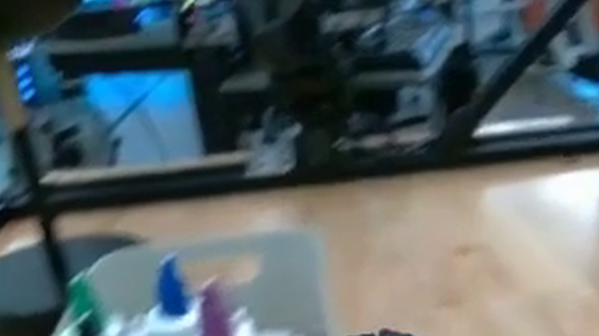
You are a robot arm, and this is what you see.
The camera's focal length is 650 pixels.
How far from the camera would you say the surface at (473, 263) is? Approximately 514 mm.
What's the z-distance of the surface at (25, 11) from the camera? Approximately 434 mm.
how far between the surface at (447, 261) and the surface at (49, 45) Approximately 992 mm.
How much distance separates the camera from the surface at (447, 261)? Approximately 522 mm.
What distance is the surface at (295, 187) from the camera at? Approximately 744 mm.
